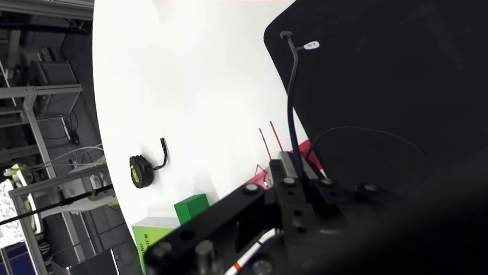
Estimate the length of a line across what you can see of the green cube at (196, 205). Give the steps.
True size ≈ 7.0 cm
Edge pixels: (177, 214), (207, 200)
Size in the image = √((207 − 177)² + (214 − 200)²) = 33 px
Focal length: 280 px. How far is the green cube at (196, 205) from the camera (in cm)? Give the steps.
Depth = focal length × true size ÷ size in the image = 280 × 7.0 ÷ 33 = 59.4 cm
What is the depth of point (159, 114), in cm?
64.7
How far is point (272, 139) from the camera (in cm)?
43.0
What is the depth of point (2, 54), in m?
3.937
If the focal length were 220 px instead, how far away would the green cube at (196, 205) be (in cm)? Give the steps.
Depth = focal length × true size ÷ size in the image = 220 × 7.0 ÷ 33 = 46.7 cm
